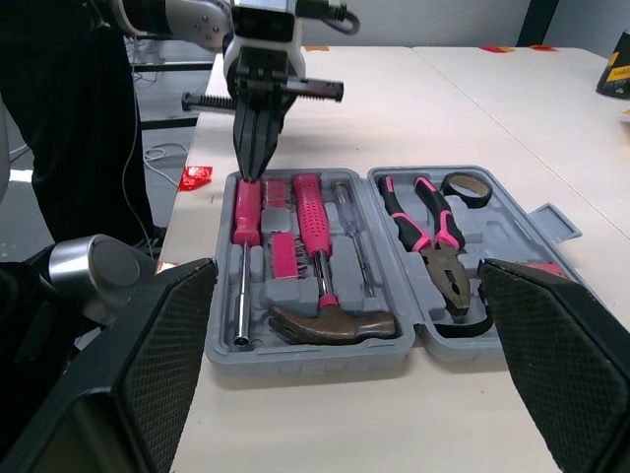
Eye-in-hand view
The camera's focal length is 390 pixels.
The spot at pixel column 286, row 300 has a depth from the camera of 0.240 m.
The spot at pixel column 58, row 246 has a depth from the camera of 0.382 m.
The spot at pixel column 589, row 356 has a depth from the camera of 0.063 m.
